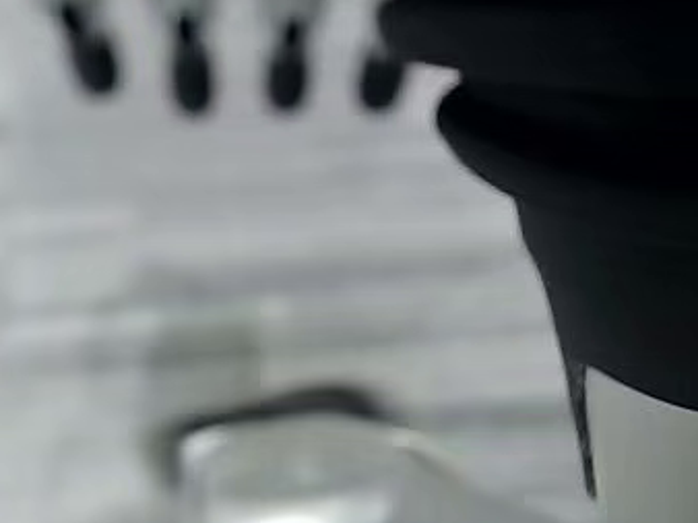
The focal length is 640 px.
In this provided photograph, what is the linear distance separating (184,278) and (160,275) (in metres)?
0.024

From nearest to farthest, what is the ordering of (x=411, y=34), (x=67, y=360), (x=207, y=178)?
(x=411, y=34) < (x=67, y=360) < (x=207, y=178)

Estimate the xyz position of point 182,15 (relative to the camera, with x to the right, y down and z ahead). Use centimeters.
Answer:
(-4.4, -6.6, 16.6)

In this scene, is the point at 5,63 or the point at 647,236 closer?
the point at 647,236

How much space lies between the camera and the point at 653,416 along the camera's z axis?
0.394 feet

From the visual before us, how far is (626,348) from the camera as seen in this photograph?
115 mm

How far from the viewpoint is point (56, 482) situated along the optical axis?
21.52 inches

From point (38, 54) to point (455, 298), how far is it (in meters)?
0.492

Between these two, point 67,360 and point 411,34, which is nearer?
point 411,34

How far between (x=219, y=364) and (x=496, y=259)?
11.69 inches

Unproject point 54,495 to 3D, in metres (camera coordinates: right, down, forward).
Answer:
(-0.252, 0.200, 0.544)

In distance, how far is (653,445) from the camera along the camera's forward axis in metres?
0.123

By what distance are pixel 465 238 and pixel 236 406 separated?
0.283 metres

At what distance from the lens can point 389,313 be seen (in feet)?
2.105

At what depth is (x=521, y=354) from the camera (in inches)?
26.08

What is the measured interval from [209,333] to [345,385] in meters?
0.136

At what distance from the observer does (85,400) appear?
22.24 inches

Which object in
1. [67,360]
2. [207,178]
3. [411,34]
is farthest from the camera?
[207,178]

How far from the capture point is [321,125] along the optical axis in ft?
2.190

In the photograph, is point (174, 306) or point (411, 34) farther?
point (174, 306)

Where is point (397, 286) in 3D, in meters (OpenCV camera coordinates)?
(0.046, 0.024, 0.649)

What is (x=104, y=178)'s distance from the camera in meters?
0.609

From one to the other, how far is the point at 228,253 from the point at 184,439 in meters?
0.174
